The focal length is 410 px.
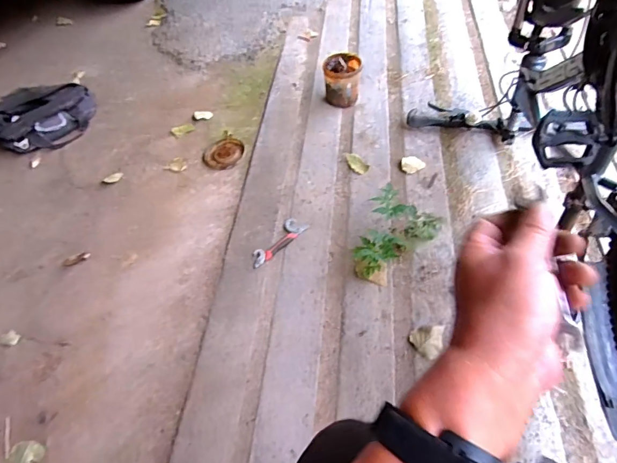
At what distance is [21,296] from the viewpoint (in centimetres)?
100.1

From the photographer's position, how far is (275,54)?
1545mm

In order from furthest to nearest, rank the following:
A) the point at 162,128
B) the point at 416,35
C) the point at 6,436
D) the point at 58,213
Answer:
the point at 416,35, the point at 162,128, the point at 58,213, the point at 6,436

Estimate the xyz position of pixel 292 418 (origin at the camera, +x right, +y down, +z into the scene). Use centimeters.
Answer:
(-3.1, 36.4, 78.9)

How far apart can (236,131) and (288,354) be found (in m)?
0.767

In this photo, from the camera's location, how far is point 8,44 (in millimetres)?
1691

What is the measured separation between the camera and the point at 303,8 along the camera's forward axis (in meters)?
1.720

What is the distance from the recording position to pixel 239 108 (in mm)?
1386

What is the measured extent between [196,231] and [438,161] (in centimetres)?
71.1

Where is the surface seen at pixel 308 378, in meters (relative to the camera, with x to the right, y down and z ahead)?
(-0.001, 0.298, 0.824)

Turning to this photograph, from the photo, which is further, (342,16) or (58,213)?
(342,16)

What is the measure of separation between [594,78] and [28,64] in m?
1.919

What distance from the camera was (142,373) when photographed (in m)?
0.875

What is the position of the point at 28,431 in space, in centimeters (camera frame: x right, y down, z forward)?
(-57.3, 40.8, 83.0)

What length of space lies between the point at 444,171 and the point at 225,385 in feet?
2.649

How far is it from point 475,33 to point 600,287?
125.3cm

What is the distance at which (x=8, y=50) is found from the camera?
1673 millimetres

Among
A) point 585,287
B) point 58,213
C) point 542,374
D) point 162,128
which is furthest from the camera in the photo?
point 162,128

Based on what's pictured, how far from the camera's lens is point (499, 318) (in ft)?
0.793

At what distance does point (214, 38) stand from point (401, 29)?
74.5cm

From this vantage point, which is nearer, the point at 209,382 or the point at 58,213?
the point at 209,382

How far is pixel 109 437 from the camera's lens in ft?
2.641
